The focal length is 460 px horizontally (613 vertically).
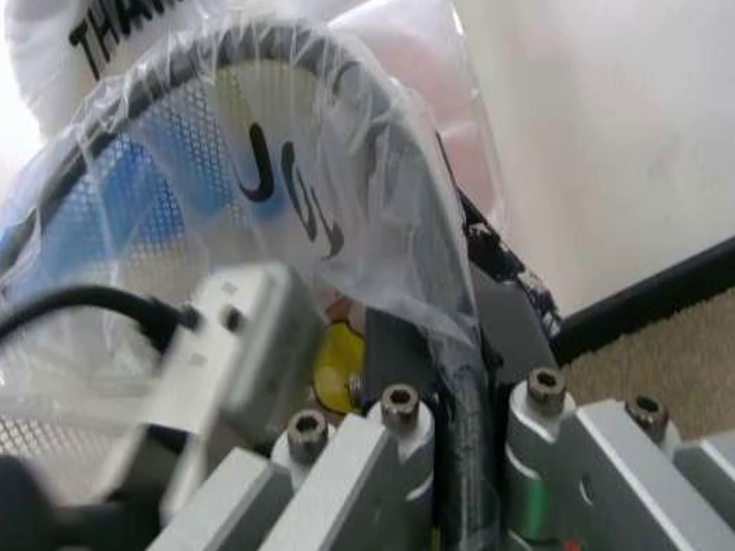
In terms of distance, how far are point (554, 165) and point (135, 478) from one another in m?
0.410

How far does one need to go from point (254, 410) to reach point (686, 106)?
0.457 metres

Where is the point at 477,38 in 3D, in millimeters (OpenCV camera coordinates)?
(92, -147, 380)

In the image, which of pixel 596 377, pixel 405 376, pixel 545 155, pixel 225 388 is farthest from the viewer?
pixel 596 377

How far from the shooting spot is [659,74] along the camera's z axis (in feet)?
1.314

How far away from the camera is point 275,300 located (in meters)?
0.147

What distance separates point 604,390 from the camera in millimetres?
500

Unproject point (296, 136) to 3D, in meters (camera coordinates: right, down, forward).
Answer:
(-0.021, -0.031, 0.137)

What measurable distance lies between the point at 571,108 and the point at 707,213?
0.641 ft

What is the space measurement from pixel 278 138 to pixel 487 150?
23.7 centimetres

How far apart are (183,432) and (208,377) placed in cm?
1.4

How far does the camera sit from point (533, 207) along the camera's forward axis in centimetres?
45.1

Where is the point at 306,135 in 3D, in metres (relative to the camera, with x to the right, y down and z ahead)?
(-0.017, -0.030, 0.134)

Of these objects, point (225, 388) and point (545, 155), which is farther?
point (545, 155)

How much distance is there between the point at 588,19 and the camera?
37.8cm

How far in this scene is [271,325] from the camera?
14.5cm

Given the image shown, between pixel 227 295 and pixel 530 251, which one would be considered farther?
pixel 530 251

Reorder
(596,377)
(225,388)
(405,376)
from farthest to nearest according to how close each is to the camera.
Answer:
(596,377) > (225,388) > (405,376)

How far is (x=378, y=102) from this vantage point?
0.114m

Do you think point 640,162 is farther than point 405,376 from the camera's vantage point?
Yes

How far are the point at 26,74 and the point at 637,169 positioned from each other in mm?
500

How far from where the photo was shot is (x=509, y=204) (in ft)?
1.470

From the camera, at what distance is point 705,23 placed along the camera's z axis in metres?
0.383
